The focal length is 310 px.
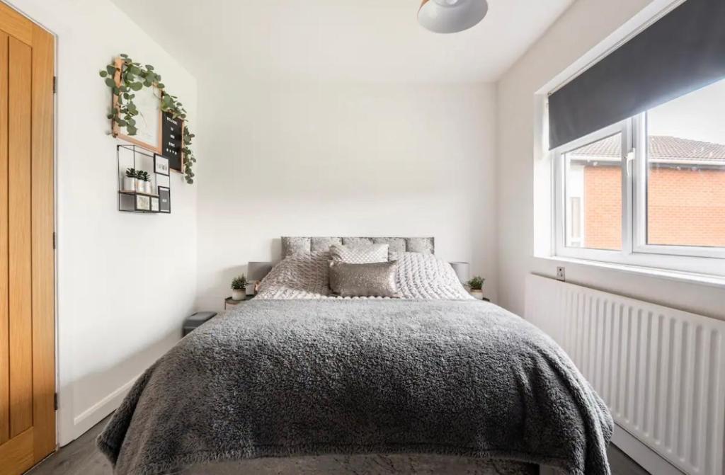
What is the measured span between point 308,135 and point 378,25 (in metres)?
1.14

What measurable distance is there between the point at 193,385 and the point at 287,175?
2185 millimetres

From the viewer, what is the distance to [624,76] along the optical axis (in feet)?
5.43

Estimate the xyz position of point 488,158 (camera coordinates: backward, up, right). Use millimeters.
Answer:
(-2924, 731, 1175)

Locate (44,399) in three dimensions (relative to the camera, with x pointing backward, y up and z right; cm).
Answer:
(-151, -78, -153)

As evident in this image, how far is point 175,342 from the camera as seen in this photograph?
8.41 ft

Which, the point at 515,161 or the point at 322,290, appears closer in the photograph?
the point at 322,290

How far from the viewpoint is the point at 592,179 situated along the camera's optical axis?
2.05 m

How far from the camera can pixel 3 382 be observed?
1.34 meters

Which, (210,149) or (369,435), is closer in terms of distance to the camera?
(369,435)

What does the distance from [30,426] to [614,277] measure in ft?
9.53

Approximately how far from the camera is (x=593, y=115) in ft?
6.15

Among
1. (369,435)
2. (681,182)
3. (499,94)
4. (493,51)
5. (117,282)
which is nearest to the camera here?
(369,435)

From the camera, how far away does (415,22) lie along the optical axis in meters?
2.04

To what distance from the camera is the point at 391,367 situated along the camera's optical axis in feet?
3.42

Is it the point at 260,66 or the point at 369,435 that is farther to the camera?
the point at 260,66

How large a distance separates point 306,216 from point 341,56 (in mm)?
1344

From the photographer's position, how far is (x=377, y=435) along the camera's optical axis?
99cm

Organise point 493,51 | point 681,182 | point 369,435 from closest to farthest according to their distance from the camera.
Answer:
point 369,435, point 681,182, point 493,51

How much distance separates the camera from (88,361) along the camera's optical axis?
1.75 meters

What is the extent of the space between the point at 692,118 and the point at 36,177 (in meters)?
3.04

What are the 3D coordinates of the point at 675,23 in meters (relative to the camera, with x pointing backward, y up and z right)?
(-1.40, 0.95, 1.39)

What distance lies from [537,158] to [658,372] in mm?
1545
